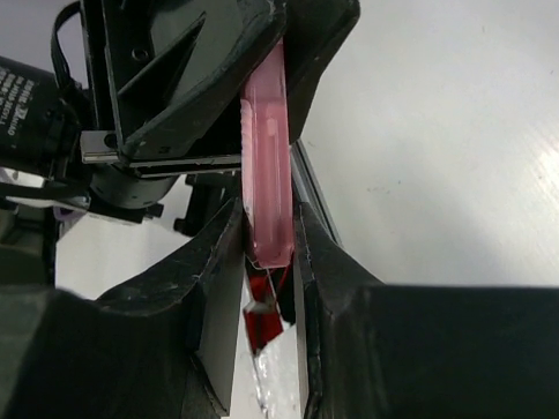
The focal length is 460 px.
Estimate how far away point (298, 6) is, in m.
0.123
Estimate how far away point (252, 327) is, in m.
0.535
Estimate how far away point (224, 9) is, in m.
0.128
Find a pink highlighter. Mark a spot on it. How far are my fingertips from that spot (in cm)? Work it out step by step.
Where the fingertips would meet: pixel (269, 209), depth ≈ 14.9 cm
Pink highlighter: pixel (266, 140), depth ≈ 13.3 cm
Ahead = object depth − fingertip depth = 13.3 − 14.9 = -1.6 cm
Right of the fingertips ≈ 0.0 cm
Down from the fingertips ≈ -2.2 cm
Distance = √(ahead² + right² + down²) = √((-1.6)² + 0.0² + (-2.2)²) = 2.7 cm
